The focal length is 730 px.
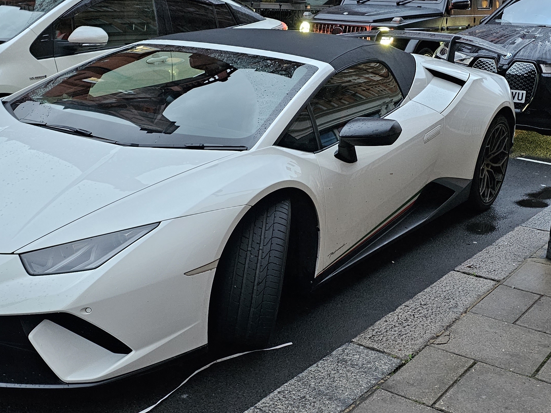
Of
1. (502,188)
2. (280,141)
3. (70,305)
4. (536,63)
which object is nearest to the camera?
(70,305)

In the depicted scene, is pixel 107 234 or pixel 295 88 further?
pixel 295 88

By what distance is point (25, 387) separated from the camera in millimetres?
2444

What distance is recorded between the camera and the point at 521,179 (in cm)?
629

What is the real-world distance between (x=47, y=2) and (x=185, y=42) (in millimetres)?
2114

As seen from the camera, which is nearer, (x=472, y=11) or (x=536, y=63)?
(x=536, y=63)

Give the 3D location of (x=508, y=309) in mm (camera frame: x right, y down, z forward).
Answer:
(1129, 500, 3532)

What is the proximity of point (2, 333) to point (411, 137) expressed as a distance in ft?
8.03

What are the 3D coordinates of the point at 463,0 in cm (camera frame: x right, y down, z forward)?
(256, -282, 1009)

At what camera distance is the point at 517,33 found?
305 inches

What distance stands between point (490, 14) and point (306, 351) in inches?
283

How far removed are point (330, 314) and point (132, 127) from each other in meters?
1.29

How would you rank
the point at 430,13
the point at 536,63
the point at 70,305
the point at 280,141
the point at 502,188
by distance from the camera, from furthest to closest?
the point at 430,13 → the point at 536,63 → the point at 502,188 → the point at 280,141 → the point at 70,305

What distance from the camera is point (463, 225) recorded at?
5.01 metres

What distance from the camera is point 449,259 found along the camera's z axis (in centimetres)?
438

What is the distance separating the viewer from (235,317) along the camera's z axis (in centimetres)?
286

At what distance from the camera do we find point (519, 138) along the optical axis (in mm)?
8230

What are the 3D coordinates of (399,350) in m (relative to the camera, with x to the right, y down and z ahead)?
(0.53, 0.61, 3.11)

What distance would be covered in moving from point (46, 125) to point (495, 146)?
3.07 meters

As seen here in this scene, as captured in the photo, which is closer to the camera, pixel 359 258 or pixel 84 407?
pixel 84 407

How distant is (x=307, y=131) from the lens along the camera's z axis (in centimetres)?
337

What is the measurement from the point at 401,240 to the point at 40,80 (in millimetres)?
2391

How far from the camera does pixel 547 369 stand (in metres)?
2.96
